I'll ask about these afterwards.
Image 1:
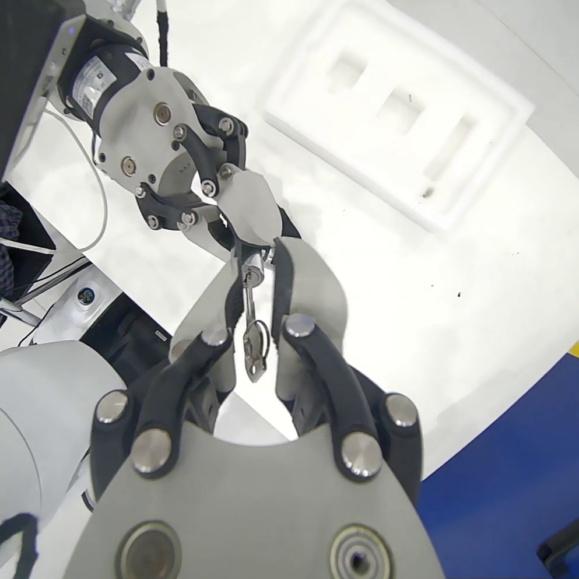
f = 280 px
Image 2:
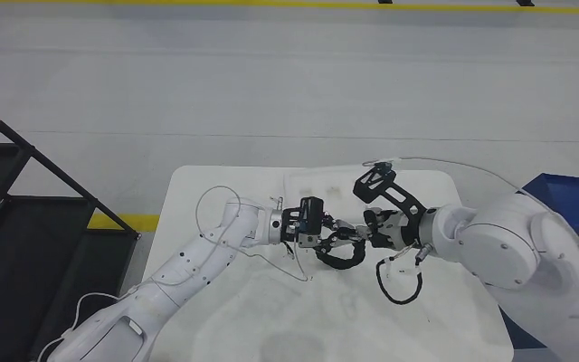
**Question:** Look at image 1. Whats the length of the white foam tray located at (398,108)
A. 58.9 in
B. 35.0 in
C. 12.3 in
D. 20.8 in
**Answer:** C. 12.3 in

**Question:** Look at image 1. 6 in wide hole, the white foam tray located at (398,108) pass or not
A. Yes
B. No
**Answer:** B. No

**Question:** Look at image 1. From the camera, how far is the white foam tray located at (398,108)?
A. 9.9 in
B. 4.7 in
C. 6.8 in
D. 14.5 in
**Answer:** D. 14.5 in

